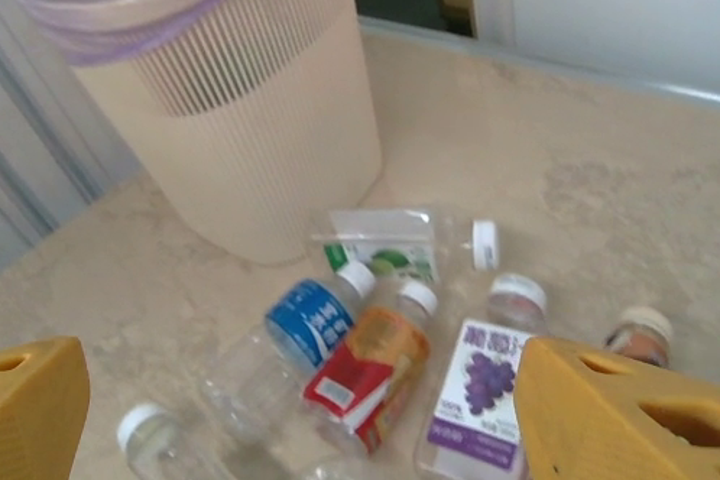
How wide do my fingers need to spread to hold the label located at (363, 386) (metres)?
approx. 0.06 metres
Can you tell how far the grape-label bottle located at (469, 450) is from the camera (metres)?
approx. 0.34 metres
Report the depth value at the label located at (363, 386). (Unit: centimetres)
approx. 38 centimetres
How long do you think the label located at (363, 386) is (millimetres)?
approx. 86 millimetres
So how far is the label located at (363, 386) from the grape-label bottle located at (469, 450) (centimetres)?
approx. 7 centimetres
